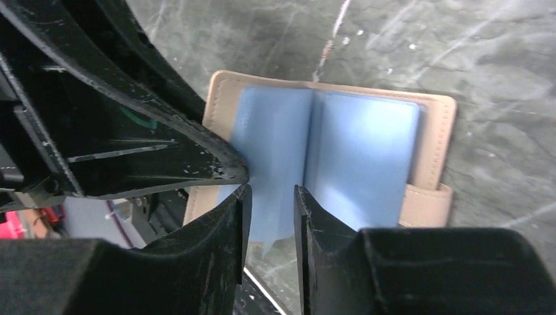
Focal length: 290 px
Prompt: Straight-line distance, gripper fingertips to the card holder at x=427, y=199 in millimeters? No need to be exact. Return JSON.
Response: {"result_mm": 75}

